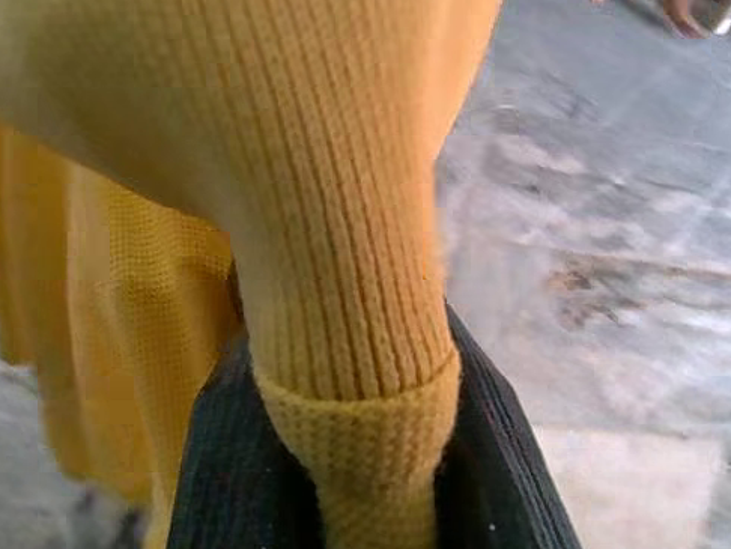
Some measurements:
Please report the distance between the lens and the spot at column 710, row 489.
1) 96.1 centimetres
2) 160.3 centimetres
1)
I'd like to know the distance between the spot at column 668, row 521 and the spot at column 710, row 489.
1) 15.0 centimetres
2) 23.3 centimetres
3) 9.7 centimetres
3)
Estimate the distance that separates the spot at column 727, row 295 and the spot at column 411, row 361.
1) 61.7 centimetres
2) 125.8 centimetres
3) 256.3 centimetres
2)
I want to know how far the spot at column 667, row 312 is from the camera.
1) 107.9 centimetres
2) 61.0 centimetres
1)
Range to the spot at column 671, row 306?
1) 221.1 centimetres
2) 449.9 centimetres
3) 53.4 centimetres
4) 108.6 centimetres
4)
Ranking the spot at column 668, row 521 and the spot at column 727, row 295 by distance from the camera, which comes out farther?
1) the spot at column 668, row 521
2) the spot at column 727, row 295
2)
